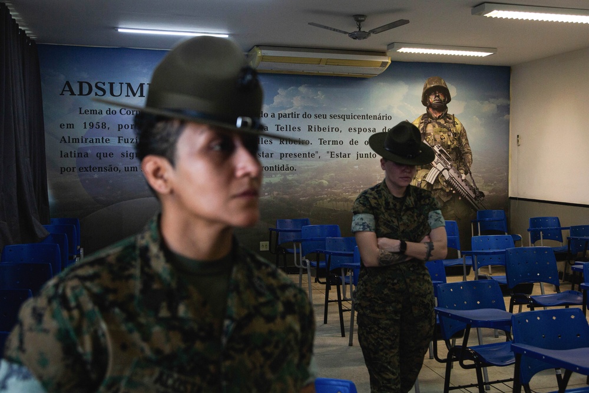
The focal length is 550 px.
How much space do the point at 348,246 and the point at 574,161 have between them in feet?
15.6

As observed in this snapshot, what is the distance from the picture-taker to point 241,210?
84cm

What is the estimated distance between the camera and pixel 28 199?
19.3 ft

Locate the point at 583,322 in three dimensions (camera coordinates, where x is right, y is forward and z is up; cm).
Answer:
(158, 298, -69)

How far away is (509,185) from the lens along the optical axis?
979 centimetres

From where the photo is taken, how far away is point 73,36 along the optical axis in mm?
7391

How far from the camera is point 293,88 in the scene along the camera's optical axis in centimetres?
884

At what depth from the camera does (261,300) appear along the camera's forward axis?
0.89m

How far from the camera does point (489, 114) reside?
31.7 ft

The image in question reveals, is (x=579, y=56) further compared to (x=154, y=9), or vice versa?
(x=579, y=56)

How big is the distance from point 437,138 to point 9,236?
6.71m

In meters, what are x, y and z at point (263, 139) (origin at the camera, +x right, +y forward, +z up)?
(-0.48, 8.54, 0.89)

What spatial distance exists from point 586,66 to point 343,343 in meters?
5.90

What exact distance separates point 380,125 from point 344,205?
4.90ft

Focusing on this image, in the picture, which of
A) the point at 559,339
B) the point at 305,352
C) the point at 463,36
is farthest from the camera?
the point at 463,36

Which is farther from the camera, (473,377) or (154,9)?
(154,9)

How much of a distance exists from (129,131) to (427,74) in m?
5.02

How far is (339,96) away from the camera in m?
9.03

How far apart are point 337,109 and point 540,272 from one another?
4.82m

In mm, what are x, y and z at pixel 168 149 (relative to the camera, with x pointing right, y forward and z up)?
(-197, 852, 73)

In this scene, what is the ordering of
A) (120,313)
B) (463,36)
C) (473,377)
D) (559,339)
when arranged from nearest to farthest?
(120,313)
(559,339)
(473,377)
(463,36)

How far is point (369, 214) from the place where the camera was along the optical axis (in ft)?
9.48

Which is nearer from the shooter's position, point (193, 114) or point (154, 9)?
point (193, 114)
